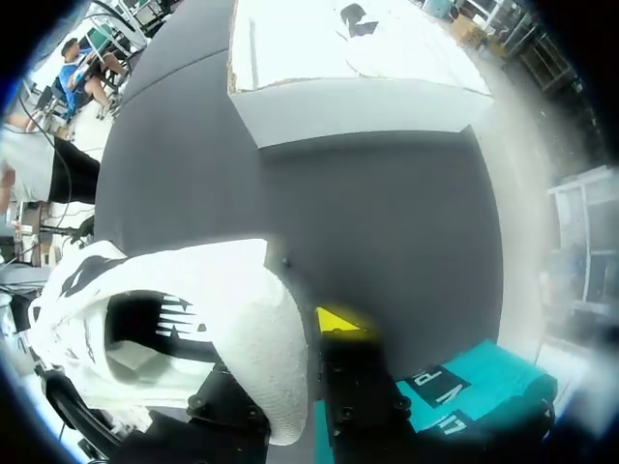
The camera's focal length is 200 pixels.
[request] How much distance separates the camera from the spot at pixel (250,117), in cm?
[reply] 16.0 cm.
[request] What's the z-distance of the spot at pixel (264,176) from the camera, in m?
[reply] 0.223 m.
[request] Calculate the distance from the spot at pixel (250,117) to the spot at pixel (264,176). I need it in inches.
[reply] 2.9 in.
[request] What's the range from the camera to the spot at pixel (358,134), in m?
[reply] 0.218 m.
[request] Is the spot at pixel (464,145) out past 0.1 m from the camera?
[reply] Yes.
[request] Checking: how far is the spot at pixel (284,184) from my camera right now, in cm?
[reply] 22.1 cm.
